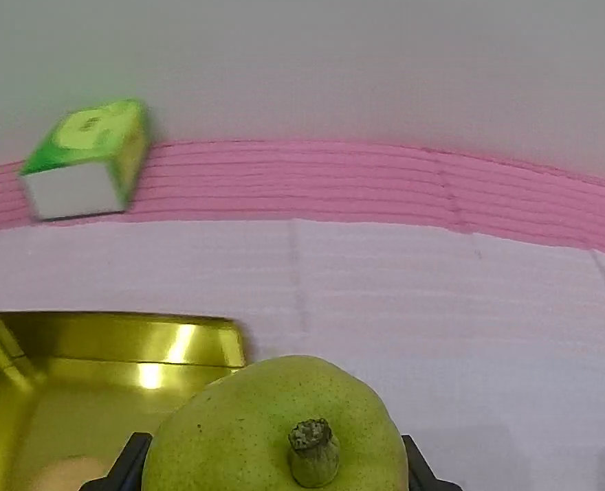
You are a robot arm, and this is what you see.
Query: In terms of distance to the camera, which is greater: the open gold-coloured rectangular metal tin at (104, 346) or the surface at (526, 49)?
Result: surface at (526, 49)
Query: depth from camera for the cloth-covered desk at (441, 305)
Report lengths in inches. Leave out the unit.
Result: 11.3
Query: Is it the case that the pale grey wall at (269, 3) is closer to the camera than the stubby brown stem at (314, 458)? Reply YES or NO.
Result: NO
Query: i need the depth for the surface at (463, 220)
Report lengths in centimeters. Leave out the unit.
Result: 36.7
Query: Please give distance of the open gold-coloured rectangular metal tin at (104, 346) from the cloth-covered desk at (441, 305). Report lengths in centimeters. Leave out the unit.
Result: 22.6
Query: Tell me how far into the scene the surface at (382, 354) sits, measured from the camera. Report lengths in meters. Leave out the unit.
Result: 0.253
